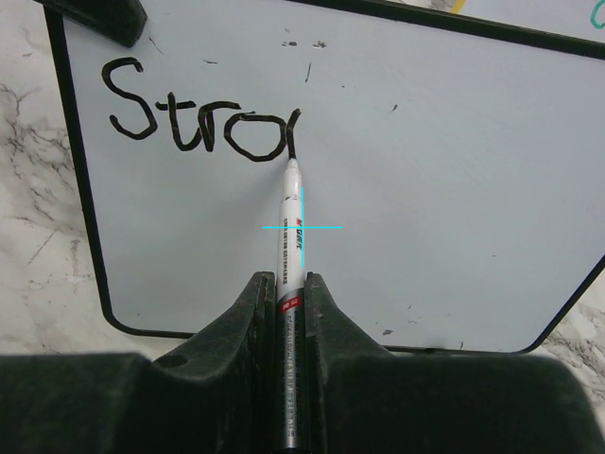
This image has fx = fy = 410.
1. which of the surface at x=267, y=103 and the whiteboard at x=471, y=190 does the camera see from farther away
The whiteboard at x=471, y=190.
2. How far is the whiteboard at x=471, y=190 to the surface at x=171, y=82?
About 155 mm.
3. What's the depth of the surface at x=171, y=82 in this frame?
About 174 mm.
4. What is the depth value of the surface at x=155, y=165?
About 196 mm.
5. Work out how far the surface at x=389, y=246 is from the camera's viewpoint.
About 235 mm.
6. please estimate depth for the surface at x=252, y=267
About 238 mm.
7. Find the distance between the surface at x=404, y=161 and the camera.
About 202 mm.
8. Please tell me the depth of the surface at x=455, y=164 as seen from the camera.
About 204 mm.
